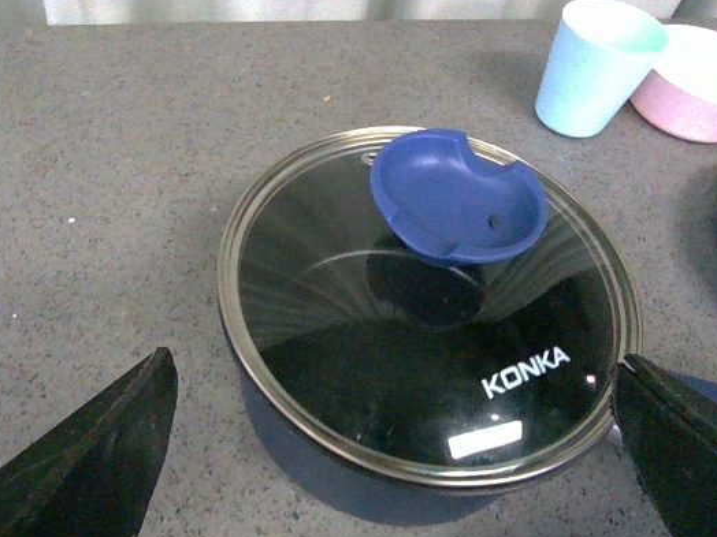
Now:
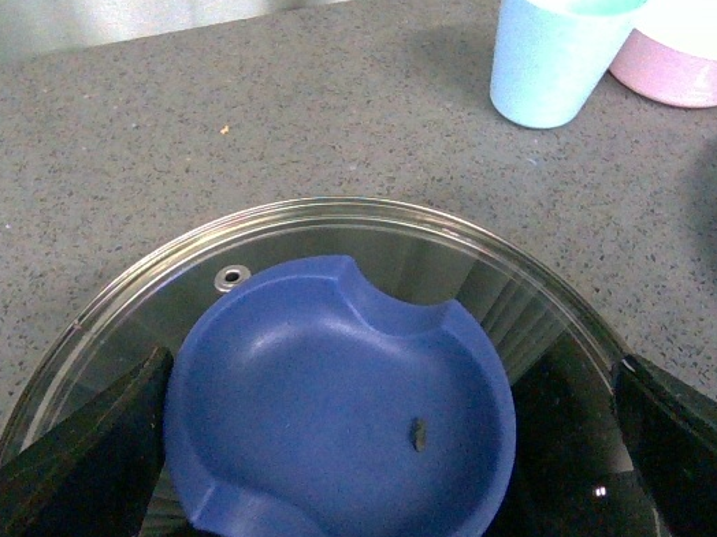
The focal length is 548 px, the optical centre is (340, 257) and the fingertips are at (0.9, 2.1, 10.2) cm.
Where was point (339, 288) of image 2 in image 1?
[457, 145]
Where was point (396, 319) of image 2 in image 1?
[486, 167]
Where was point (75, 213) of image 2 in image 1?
[212, 138]
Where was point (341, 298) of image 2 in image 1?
[457, 151]
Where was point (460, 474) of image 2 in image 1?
[513, 236]
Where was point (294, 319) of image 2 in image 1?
[433, 155]
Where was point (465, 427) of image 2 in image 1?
[521, 217]
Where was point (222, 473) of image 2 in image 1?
[400, 208]
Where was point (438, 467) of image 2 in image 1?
[505, 232]
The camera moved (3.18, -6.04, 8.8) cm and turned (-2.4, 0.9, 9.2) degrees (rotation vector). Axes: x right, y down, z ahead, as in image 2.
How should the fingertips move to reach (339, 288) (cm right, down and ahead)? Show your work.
Match in image 1: (457, 145)
Lens distortion: small
With the camera's turn undone = (457, 145) rotated by (2.4, -0.9, -9.2) degrees = (428, 105)
Disparity in y = 105 − 288 = -183 px
Pixels from centre = 105 − 257 = -152 px
Depth = (focal length × move down − pixels from centre × move ahead) ÷ disparity = (548 × (-6.04) − (-152) × 8.8) ÷ (-183) = (-3309.92 − (-1337.6)) ÷ (-183) = -1972.32 ÷ (-183) = 10.8 cm
Right of the camera = (x − centre x) × depth ÷ focal length = (339 − 340) × 10.8 ÷ 548 = 0.0 cm
Down from the camera = (y − centre y) × depth ÷ focal length = (288 − 257) × 10.8 ÷ 548 = 0.6 cm
From the fingertips = (right, down, depth) − fingertips = (0.0, 0.6, 10.8) − (0.9, 2.1, 10.2) = (-0.9, -1.5, 0.6) cm
Is that point where the fingertips would close? maybe
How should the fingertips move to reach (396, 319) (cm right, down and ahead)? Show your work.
Match in image 1: (486, 167)
Lens distortion: small
With the camera's turn undone = (486, 167) rotated by (2.4, -0.9, -9.2) degrees = (460, 122)
Disparity in y = 122 − 319 = -197 px
Pixels from centre = 122 − 257 = -135 px
Depth = (focal length × move down − pixels from centre × move ahead) ÷ disparity = (548 × (-6.04) − (-135) × 8.8) ÷ (-197) = (-3309.92 − (-1188)) ÷ (-197) = -2121.92 ÷ (-197) = 10.8 cm
Right of the camera = (x − centre x) × depth ÷ focal length = (396 − 340) × 10.8 ÷ 548 = 1.1 cm
Down from the camera = (y − centre y) × depth ÷ focal length = (319 − 257) × 10.8 ÷ 548 = 1.2 cm
From the fingertips = (right, down, depth) − fingertips = (1.1, 1.2, 10.8) − (0.9, 2.1, 10.2) = (0.2, -0.9, 0.6) cm
Is that point where the fingertips would close? maybe
